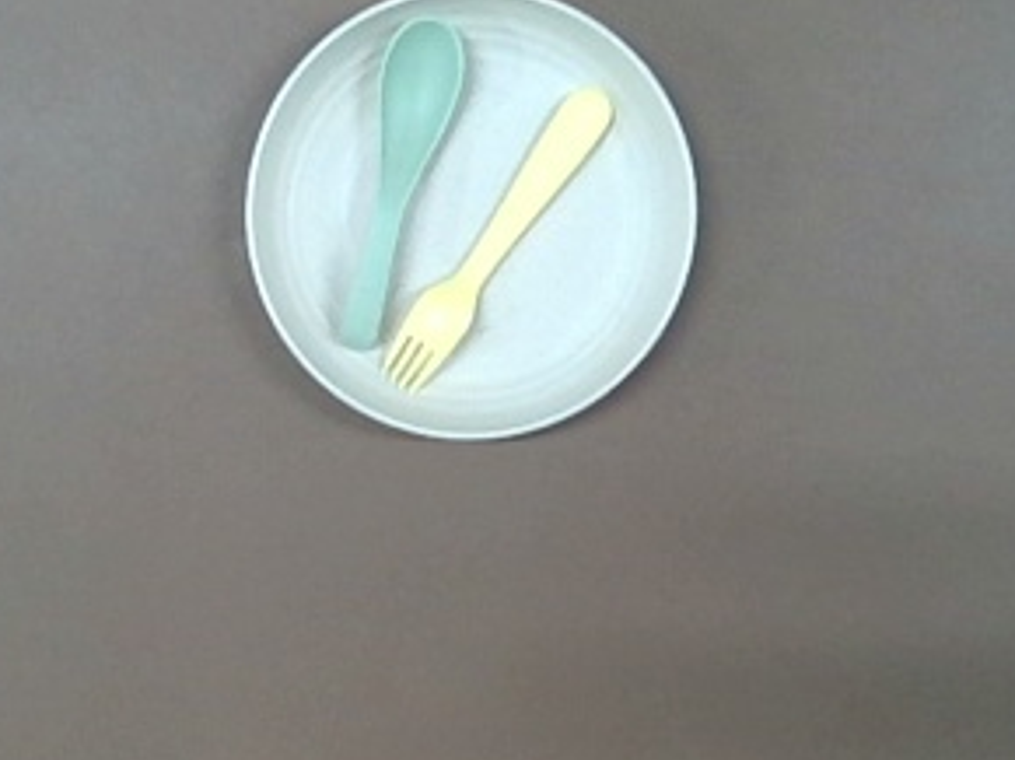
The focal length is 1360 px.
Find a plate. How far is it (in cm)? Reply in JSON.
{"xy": [582, 299], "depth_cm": 62.3}
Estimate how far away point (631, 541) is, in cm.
64.1
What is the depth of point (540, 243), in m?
0.621
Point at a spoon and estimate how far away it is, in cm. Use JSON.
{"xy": [425, 64], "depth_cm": 59.8}
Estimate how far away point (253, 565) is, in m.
0.644
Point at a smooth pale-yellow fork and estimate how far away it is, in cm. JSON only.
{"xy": [442, 316], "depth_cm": 61.7}
